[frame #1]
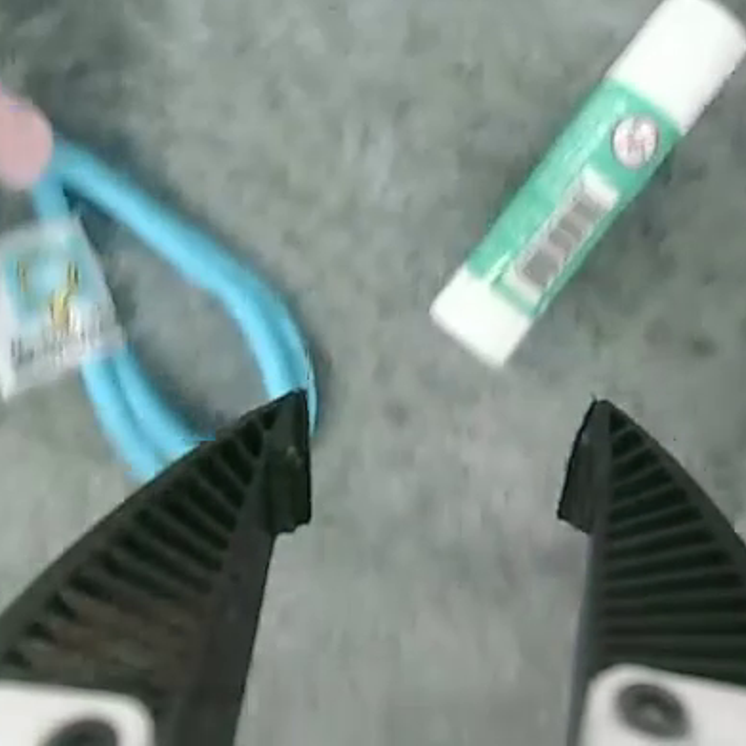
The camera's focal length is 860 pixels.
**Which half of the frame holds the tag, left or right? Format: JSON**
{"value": "left"}

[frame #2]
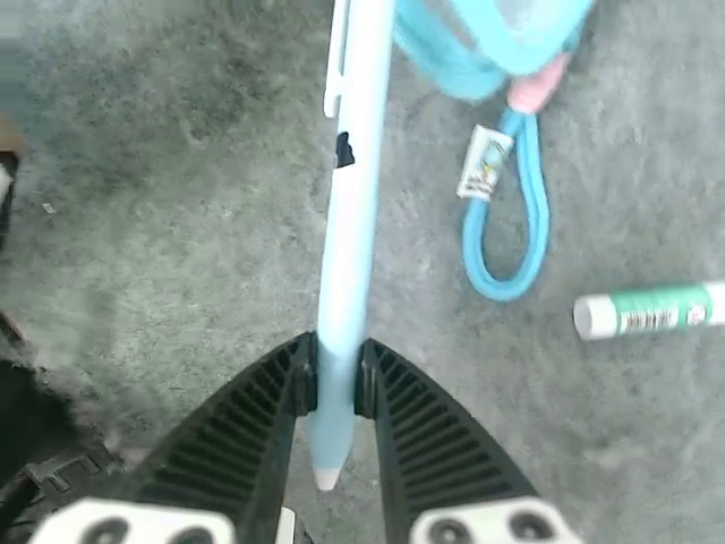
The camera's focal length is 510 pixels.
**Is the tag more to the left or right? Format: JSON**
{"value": "right"}

